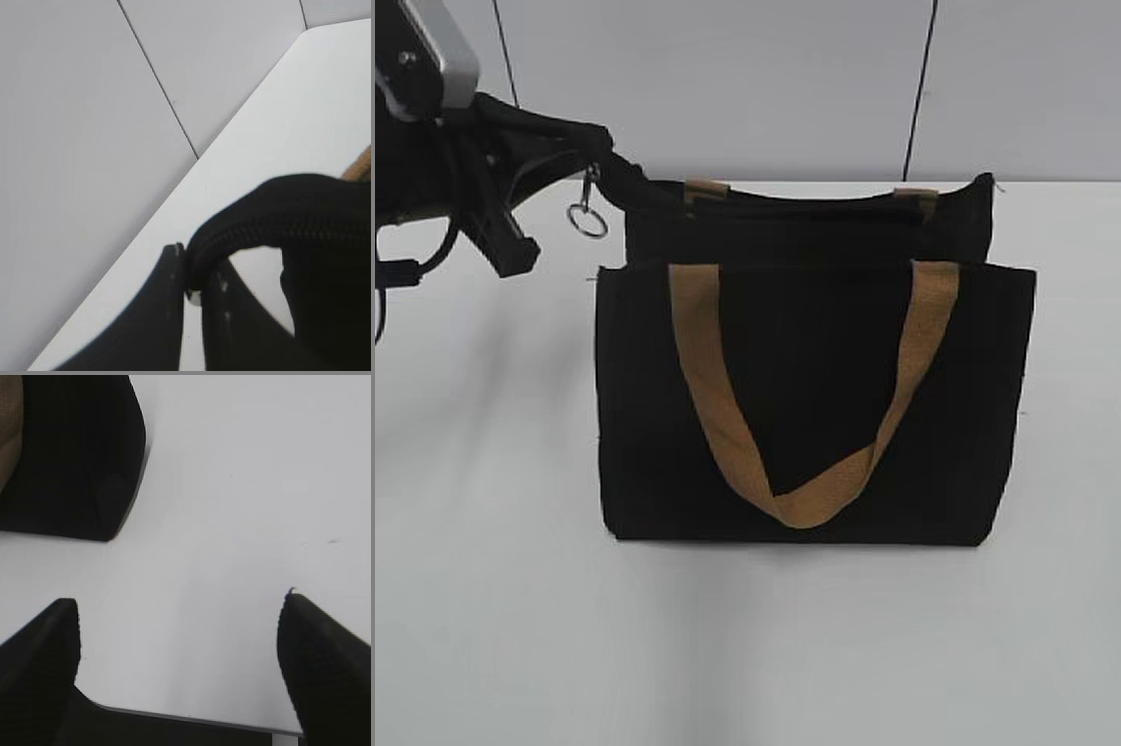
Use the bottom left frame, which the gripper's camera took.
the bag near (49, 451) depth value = 13.1 in
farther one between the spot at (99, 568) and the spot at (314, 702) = the spot at (99, 568)
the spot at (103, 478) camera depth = 14.4 in
